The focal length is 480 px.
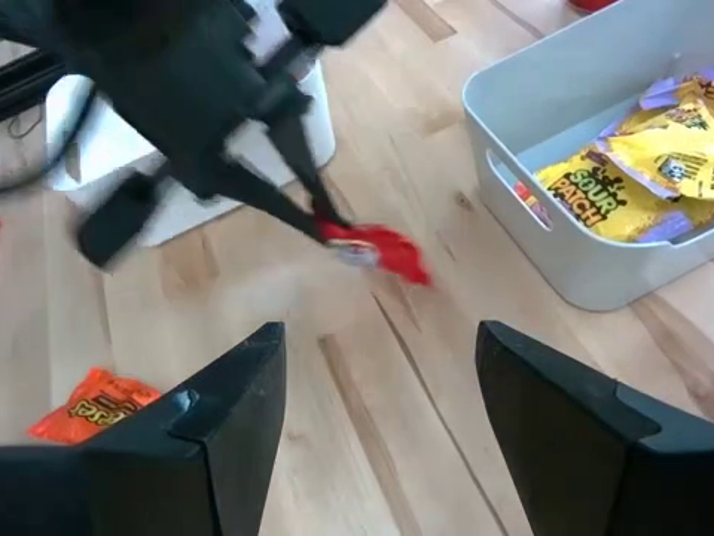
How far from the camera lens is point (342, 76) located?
1.387 ft

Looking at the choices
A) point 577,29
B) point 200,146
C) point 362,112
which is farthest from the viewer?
point 362,112

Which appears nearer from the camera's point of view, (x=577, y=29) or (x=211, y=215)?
(x=577, y=29)

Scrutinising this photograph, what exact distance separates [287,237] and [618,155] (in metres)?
0.21

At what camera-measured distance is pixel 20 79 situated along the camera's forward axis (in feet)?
1.70

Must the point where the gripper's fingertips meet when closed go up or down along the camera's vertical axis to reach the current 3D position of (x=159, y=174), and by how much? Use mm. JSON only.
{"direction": "up", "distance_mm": 63}

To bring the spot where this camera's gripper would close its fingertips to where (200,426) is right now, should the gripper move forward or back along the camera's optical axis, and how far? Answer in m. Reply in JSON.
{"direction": "back", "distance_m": 0.049}

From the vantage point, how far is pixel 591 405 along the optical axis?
69mm

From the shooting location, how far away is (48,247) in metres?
0.39

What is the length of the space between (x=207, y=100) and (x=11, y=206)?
1.196 ft

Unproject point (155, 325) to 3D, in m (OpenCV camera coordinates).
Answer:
(-0.138, 0.039, 0.329)

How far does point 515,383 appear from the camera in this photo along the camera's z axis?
0.293 feet

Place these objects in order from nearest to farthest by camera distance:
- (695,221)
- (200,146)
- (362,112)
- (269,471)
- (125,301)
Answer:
(269,471), (200,146), (695,221), (125,301), (362,112)

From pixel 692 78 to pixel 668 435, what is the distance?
32.0 centimetres

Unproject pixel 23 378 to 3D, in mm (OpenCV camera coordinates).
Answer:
(-231, 77, 330)

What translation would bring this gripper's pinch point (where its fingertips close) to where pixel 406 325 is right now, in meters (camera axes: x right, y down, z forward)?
(0.021, 0.016, 0.181)

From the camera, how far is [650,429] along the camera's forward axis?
0.06 meters

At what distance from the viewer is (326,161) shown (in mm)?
370

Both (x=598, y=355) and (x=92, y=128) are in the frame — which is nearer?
(x=598, y=355)

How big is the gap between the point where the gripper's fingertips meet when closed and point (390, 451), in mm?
166

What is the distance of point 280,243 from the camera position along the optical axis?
1.124ft

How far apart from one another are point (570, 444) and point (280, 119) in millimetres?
195

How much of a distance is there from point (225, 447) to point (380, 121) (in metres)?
0.35

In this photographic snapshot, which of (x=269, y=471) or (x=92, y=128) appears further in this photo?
(x=92, y=128)

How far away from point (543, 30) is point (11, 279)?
0.48 metres

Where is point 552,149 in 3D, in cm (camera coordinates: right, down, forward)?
(13.2, -8.0, 32.8)

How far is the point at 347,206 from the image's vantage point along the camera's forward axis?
0.35 meters
